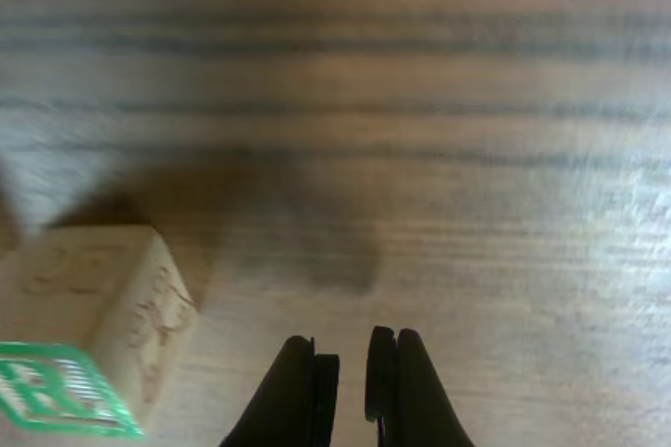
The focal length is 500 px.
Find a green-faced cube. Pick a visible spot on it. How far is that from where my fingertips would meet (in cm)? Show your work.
Where the fingertips would meet: at (319, 365), depth ≈ 9.5 cm
Green-faced cube: at (65, 342), depth ≈ 8.4 cm
Ahead = object depth − fingertip depth = 8.4 − 9.5 = -1.1 cm
Right of the fingertips ≈ -4.3 cm
Down from the fingertips ≈ -0.8 cm
Distance = √(ahead² + right² + down²) = √((-1.1)² + (-4.3)² + (-0.8)²) = 4.5 cm
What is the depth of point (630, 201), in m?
0.083
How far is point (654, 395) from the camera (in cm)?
11.0
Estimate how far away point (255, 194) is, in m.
0.096
